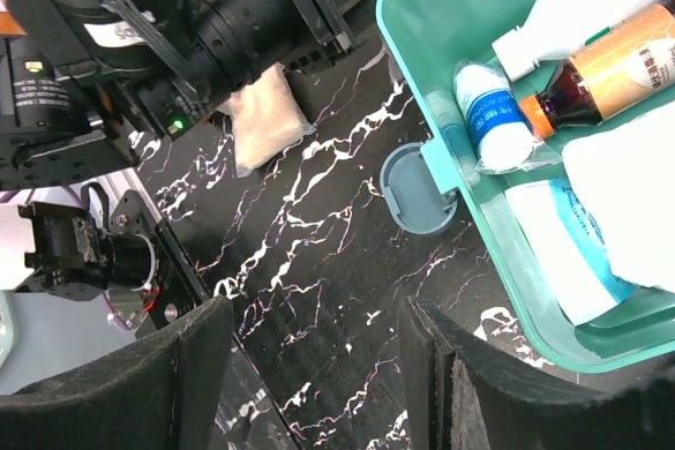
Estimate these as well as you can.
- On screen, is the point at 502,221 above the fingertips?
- yes
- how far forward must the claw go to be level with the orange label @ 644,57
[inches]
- 5.7 in
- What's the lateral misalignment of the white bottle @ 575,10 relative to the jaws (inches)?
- 5.8 in right
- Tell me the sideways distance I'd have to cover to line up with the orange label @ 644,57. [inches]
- 6.8 in right
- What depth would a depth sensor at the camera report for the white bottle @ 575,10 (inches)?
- 10.2 in
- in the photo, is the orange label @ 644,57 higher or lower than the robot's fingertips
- higher
